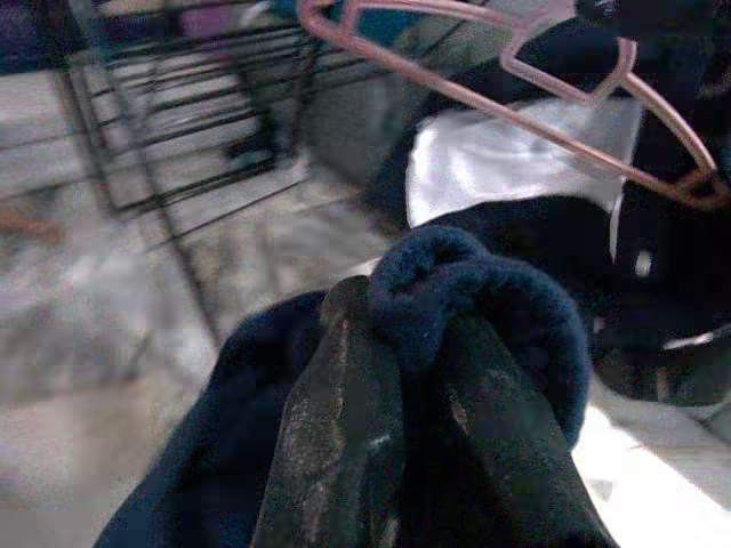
Identify the one closer to the camera: the spot at pixel [88, 337] or the spot at pixel [441, 312].
Answer:
The spot at pixel [441, 312].
What is the depth value of the spot at pixel [553, 335] (cm)?
Answer:
7.3 centimetres.
Length of the straight line joining the spot at pixel [83, 372] and the spot at pixel [88, 337] (cm)?
Answer:
8.5 centimetres.
